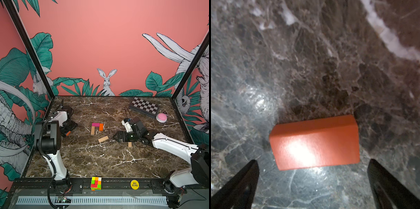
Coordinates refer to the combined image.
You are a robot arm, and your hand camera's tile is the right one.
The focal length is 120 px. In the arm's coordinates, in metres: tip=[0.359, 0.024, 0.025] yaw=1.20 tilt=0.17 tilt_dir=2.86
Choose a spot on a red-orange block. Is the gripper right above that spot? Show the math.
Red-orange block: pixel (315, 141)
Spot straight below the gripper: (311, 165)
Error right in the image ≈ 0.002 m
Error up in the image ≈ 0.024 m
Image right, in the arm's axes = (cos(yaw), sin(yaw)) = (cos(1.20), sin(1.20)) = (0.362, 0.932)
Image up, in the arm's axes = (-sin(yaw), cos(yaw)) = (-0.932, 0.362)
Move = error right × image right + error up × image up = 0.002 × (0.362, 0.932) + 0.024 × (-0.932, 0.362) = (-0.022, 0.011) m
New position = tip + move = (0.359, 0.024) + (-0.022, 0.011) = (0.337, 0.035) m
Distance to move = √((-0.022)² + 0.011²) = 0.025 m
Lined up (within 0.02 m)? 0.025 ≥ 0.02, so no
